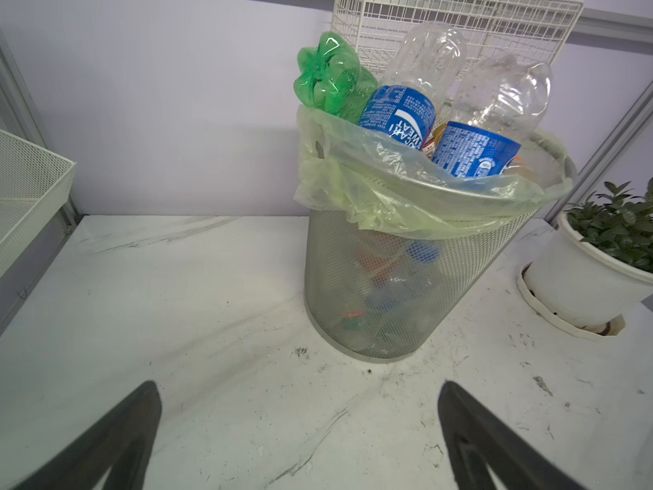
Could you estimate how far the spot at pixel (571, 324) is from the camera? Answer in a sentence. The spot at pixel (571, 324) sits about 0.525 meters away.
What's the camera's distance to the spot at pixel (383, 392)? Answer in a sentence. I'd say 0.384 meters.
0.8 meters: is the spot at pixel (323, 355) farther than that from the camera? Yes or no? no
How far off is the spot at pixel (597, 172) from the spot at pixel (201, 219)? Tell me briefly. Estimated: 0.945 meters.
Could you work out the distance between the spot at pixel (571, 324) and the spot at pixel (383, 392)? Tell me briefly. 0.381 meters or so.
What's the camera depth reading for the spot at pixel (597, 172)? Tell me briefly. Looks like 0.734 meters.
Work out how far the spot at pixel (412, 91) is from the spot at pixel (323, 355). Answer in a sentence. It's about 0.328 meters.
distance camera the spot at pixel (412, 91)
Tell me briefly. Depth: 0.245 meters.
